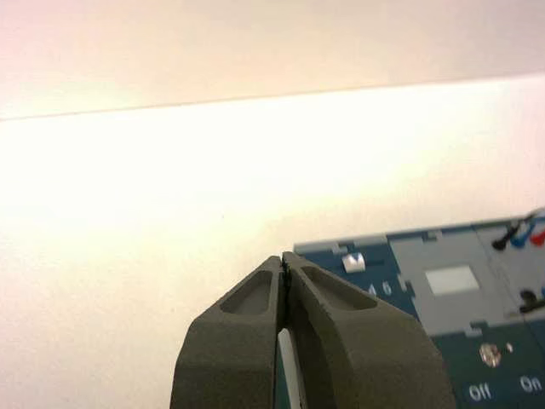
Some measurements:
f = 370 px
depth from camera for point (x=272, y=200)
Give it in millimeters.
482 millimeters
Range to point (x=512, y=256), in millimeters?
383 millimeters
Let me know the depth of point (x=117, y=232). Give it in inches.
18 inches
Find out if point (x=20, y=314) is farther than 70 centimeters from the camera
no
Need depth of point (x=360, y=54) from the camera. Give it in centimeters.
55 centimeters
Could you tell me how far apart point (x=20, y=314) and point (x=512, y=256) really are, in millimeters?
524 millimeters
